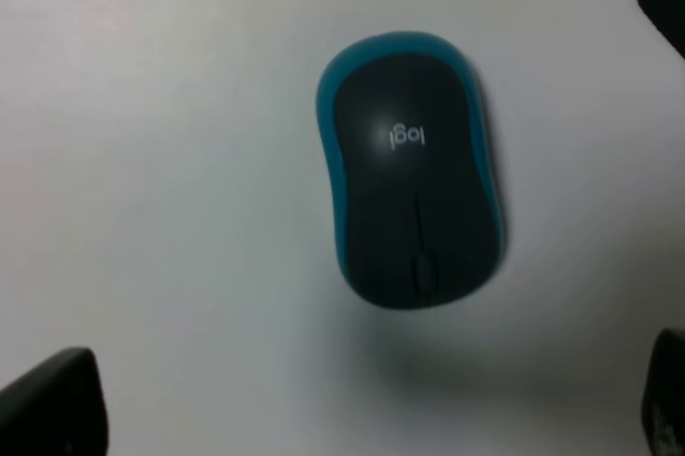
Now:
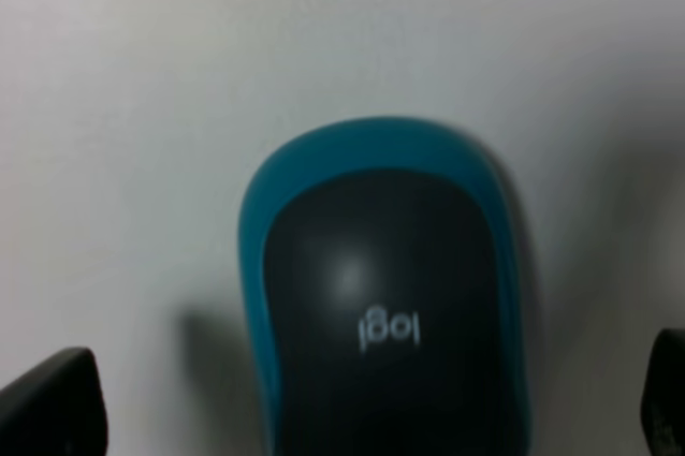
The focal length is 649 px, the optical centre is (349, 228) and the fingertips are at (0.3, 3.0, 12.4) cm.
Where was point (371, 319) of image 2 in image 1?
[396, 131]
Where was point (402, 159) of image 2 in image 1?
[407, 48]
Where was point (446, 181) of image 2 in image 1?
[433, 58]
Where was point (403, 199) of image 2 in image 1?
[409, 66]
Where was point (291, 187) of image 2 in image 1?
[344, 69]
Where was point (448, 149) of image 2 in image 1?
[434, 43]
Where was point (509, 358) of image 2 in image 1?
[479, 163]
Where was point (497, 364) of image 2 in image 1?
[471, 163]
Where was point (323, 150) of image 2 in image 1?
[361, 49]
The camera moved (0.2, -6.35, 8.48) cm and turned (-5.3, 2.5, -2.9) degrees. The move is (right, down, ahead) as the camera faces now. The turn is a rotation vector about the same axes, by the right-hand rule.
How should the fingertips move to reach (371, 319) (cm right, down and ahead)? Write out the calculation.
In image 1: (396, 131)
Lens distortion: small
With the camera's turn undone = (396, 131) rotated by (5.3, -2.5, 2.9) degrees = (375, 71)
Disparity in y = 71 - 319 = -248 px
Pixels from centre = 71 - 228 = -157 px
Depth = (focal length * move down - pixels from centre * move ahead) / disparity = (649 * (-6.35) - (-157) * 8.48) / (-248) = (-4121.15 - (-1331.36)) / (-248) = -2789.79 / (-248) = 11.2 cm
Right of the camera = (x - centre x) * depth / focal length = (371 - 349) * 11.2 / 649 = 0.4 cm
Down from the camera = (y - centre y) * depth / focal length = (319 - 228) * 11.2 / 649 = 1.6 cm
From the fingertips = (right, down, depth) - fingertips = (0.4, 1.6, 11.2) - (0.3, 3.0, 12.4) = (0.1, -1.4, -1.2) cm
Between the fingers? maybe
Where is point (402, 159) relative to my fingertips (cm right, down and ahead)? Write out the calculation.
In image 1: (407, 48)
Lens distortion: small
With the camera's turn undone = (407, 48) rotated by (5.3, -2.5, 2.9) degrees = (391, -15)
Disparity in y = -15 - 159 = -174 px
Pixels from centre = -15 - 228 = -243 px
Depth = (focal length * move down - pixels from centre * move ahead) / disparity = (649 * (-6.35) - (-243) * 8.48) / (-174) = (-4121.15 - (-2060.64)) / (-174) = -2060.51 / (-174) = 11.8 cm
Right of the camera = (x - centre x) * depth / focal length = (402 - 349) * 11.8 / 649 = 1.0 cm
Down from the camera = (y - centre y) * depth / focal length = (159 - 228) * 11.8 / 649 = -1.3 cm
From the fingertips = (right, down, depth) - fingertips = (1.0, -1.3, 11.8) - (0.3, 3.0, 12.4) = (0.7, -4.3, -0.6) cm
Between the fingers? no
